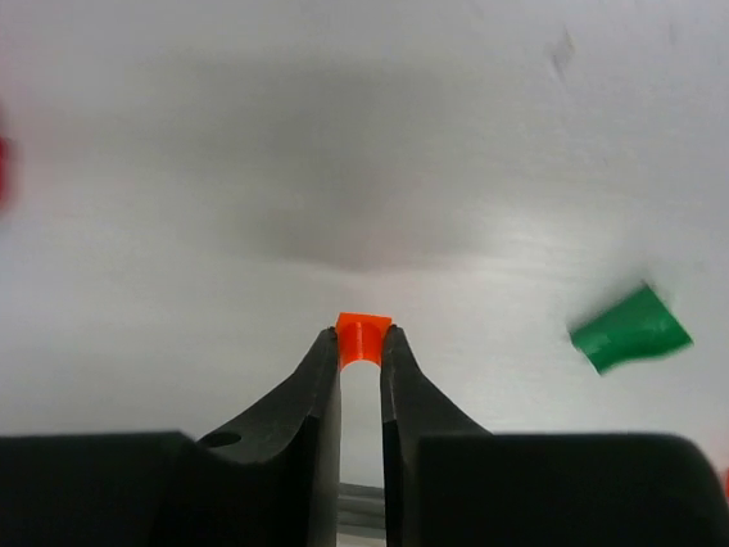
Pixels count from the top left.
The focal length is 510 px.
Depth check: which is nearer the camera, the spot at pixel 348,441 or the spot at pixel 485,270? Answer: the spot at pixel 348,441
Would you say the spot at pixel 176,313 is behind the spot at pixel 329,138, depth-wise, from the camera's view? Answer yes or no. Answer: yes
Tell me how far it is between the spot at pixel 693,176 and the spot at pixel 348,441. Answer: 12.9 cm
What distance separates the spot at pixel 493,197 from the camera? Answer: 16.1 cm
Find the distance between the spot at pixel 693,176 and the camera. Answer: 14.9 cm
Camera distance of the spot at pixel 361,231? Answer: 17.3 cm
